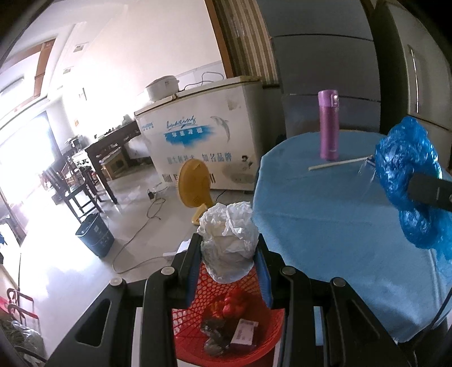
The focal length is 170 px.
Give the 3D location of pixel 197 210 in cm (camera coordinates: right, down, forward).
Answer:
(-21.5, 12.6, 133.2)

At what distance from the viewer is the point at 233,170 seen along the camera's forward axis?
1.306m

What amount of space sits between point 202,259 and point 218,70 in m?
1.824

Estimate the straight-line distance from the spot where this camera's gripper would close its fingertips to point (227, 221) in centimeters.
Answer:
3.3

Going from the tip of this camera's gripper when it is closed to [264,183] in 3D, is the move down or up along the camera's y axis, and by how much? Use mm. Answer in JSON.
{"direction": "up", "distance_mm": 63}

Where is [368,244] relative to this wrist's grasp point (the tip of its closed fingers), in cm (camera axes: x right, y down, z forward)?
(26.5, 5.8, 10.0)

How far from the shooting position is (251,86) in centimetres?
101.1

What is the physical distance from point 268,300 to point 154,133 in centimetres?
157.6

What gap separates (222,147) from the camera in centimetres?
122.4

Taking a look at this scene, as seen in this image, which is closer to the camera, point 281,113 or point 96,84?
point 281,113

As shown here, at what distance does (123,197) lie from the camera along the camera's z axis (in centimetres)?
197.9

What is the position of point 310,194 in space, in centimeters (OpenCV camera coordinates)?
(19.9, 0.4, 37.5)

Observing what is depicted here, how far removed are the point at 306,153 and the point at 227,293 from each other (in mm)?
504

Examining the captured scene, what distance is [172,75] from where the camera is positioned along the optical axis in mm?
1609

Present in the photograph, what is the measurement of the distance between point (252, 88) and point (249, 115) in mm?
245

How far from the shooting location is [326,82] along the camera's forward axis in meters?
0.640

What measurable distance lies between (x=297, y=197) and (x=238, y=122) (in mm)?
831

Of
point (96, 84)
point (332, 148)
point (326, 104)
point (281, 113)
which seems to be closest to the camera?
point (326, 104)

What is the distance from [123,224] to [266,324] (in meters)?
1.631

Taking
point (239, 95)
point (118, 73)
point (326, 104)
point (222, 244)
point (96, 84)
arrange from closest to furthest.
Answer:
point (222, 244), point (326, 104), point (239, 95), point (118, 73), point (96, 84)

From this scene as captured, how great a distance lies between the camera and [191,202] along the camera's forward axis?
115.1 cm

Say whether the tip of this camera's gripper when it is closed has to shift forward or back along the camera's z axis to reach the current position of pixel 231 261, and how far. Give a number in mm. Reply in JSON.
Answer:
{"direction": "back", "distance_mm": 34}

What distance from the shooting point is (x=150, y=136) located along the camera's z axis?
142.0cm

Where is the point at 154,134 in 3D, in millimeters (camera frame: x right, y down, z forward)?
(-636, -524, 1392)

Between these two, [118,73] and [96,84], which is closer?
[118,73]

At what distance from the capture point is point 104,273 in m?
1.023

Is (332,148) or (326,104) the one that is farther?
(332,148)
